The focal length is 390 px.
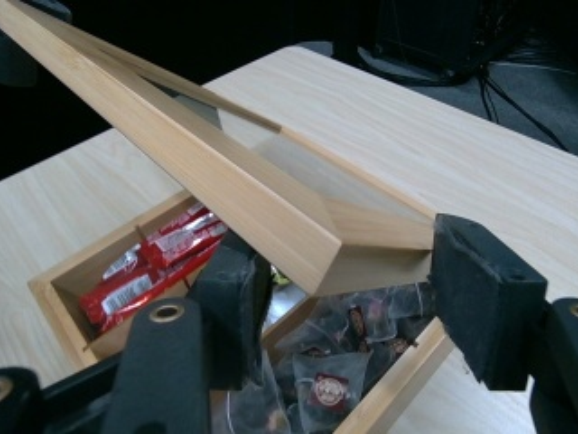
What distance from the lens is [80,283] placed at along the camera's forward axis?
30.0cm

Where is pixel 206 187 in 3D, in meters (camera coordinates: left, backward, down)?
(0.017, -0.084, -0.006)

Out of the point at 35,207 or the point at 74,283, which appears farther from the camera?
the point at 35,207

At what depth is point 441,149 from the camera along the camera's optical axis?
454 millimetres

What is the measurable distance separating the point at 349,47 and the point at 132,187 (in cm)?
141.1

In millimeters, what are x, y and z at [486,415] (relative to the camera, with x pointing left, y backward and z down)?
(-136, -259, 136)

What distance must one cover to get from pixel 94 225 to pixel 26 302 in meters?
0.095

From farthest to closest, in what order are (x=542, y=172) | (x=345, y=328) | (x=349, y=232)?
(x=542, y=172) → (x=345, y=328) → (x=349, y=232)

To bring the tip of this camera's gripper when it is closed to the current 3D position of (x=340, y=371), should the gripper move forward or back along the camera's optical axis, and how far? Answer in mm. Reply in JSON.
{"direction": "forward", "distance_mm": 121}

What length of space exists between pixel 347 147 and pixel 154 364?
1.444 ft

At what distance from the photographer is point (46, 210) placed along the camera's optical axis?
1.467 feet

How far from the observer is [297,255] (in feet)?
0.225

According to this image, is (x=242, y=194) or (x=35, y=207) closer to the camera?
(x=242, y=194)

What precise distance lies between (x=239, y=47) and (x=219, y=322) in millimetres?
1347

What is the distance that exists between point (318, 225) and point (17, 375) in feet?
0.158

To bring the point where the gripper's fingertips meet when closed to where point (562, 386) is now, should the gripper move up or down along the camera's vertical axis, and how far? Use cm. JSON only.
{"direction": "down", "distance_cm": 2.0}

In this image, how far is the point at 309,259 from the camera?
0.067 meters

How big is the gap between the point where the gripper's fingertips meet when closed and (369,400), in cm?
13.3

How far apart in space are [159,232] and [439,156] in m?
0.317

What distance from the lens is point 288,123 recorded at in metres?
0.517

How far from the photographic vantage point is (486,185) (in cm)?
40.7

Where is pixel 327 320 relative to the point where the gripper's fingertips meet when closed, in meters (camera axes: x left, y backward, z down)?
(-0.009, -0.142, 0.061)

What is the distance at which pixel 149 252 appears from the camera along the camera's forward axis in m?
0.283

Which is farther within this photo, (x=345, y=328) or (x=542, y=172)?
(x=542, y=172)

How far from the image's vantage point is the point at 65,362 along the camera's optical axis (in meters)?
0.321

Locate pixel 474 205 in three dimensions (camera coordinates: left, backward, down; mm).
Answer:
(-191, -390, -12)

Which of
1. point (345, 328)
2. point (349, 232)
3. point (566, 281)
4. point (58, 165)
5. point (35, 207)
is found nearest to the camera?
point (349, 232)
